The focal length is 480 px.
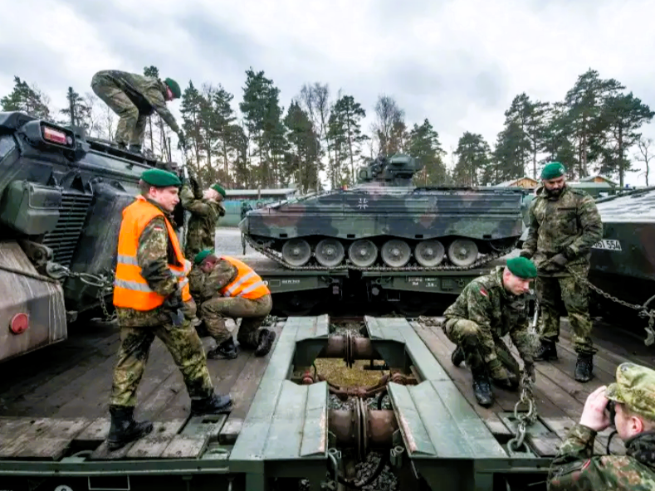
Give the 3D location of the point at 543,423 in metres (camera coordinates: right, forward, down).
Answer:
(1.39, 3.07, 1.15)

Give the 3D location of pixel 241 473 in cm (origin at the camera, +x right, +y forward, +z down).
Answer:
(-46, 255, 121)

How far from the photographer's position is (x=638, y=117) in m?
33.9

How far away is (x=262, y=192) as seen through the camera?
116 feet

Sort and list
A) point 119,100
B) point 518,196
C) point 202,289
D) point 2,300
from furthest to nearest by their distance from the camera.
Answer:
1. point 518,196
2. point 119,100
3. point 202,289
4. point 2,300

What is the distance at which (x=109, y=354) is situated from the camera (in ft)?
15.4

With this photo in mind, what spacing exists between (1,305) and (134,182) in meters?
2.54

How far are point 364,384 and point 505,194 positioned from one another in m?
5.41

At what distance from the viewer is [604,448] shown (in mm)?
2735

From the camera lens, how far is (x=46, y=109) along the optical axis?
3199 centimetres

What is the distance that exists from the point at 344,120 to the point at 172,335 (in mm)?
39196

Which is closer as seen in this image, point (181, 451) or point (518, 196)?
point (181, 451)

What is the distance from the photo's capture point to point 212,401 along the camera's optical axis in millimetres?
3227

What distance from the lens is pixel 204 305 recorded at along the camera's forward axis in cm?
454

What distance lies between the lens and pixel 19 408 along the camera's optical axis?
11.3 ft

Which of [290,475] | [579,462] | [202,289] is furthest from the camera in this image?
[202,289]

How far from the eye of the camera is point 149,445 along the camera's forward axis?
9.15ft

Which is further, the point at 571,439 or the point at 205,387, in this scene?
the point at 205,387

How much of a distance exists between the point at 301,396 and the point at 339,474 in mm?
657

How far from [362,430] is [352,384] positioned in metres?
3.24

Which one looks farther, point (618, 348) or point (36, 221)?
point (618, 348)

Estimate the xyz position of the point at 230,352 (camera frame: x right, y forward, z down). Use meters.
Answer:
(-0.90, 4.48, 1.00)

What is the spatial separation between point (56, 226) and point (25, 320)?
955 millimetres
